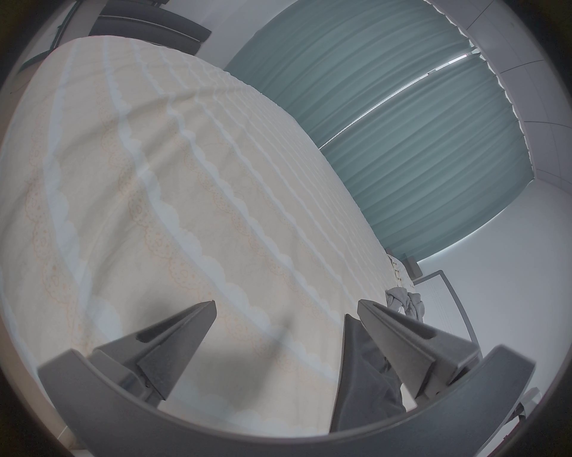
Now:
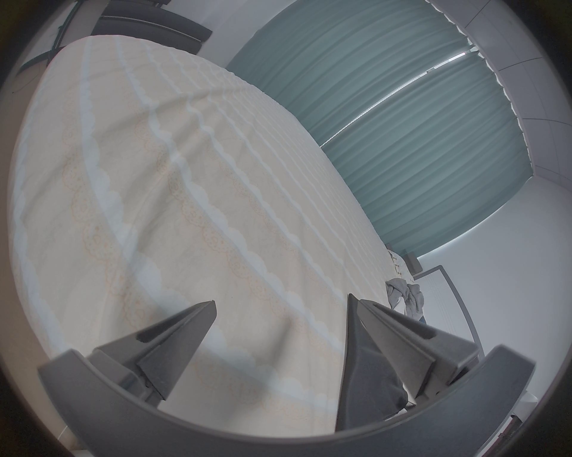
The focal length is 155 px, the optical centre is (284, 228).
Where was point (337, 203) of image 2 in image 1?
[336, 209]
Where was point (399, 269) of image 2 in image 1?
[399, 274]
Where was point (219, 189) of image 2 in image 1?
[194, 207]
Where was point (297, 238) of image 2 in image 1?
[289, 258]
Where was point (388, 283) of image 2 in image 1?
[388, 292]
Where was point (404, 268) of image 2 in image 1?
[404, 274]
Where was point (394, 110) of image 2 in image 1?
[395, 112]
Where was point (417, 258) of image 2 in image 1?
[417, 262]
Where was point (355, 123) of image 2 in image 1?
[355, 125]
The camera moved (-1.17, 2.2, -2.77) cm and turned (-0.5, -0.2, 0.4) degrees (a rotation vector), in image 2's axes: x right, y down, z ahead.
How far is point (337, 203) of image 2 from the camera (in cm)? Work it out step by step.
Match in image 1: (336, 209)
Lens distortion: small
Without the rotation = (336, 209) rotated by (0.5, 0.2, -0.4) degrees = (337, 207)
Shift in y = 207 - 203 = 4 px, too small to triangulate
Estimated depth ~ 53.9 cm
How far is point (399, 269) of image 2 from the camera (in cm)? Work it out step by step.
Match in image 1: (399, 274)
Lens distortion: too large to triangulate
Estimated depth ~ 110.5 cm
